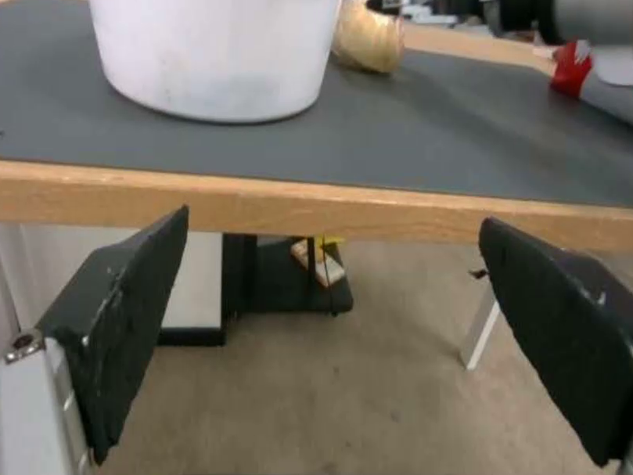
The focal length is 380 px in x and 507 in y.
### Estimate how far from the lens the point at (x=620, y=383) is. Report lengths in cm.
about 8.0 cm

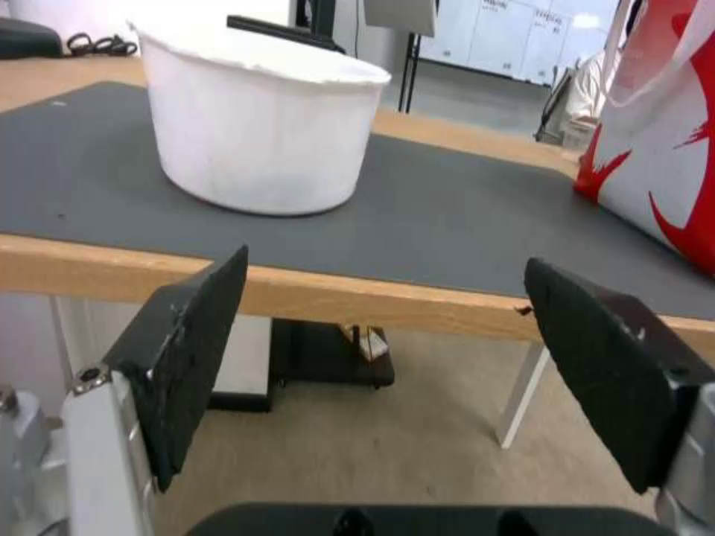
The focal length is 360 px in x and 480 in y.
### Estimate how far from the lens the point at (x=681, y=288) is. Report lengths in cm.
about 37.8 cm

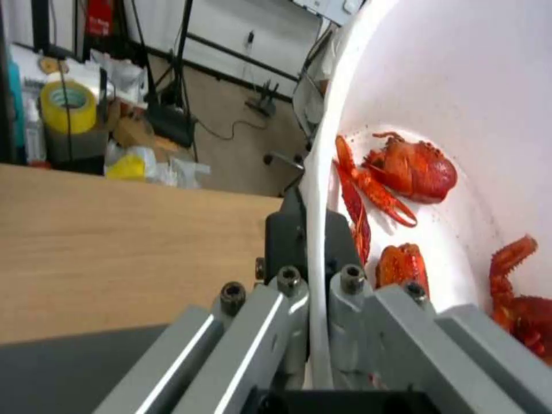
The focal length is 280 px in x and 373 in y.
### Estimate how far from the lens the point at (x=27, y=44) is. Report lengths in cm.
about 100.4 cm

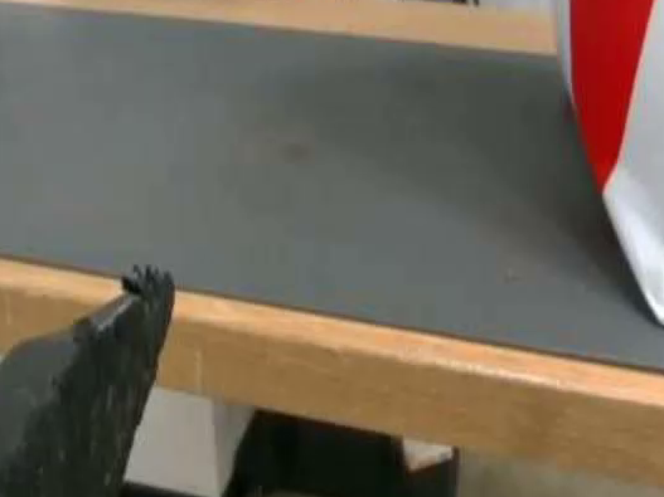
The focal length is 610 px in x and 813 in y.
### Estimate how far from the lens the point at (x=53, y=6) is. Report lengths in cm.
about 65.2 cm

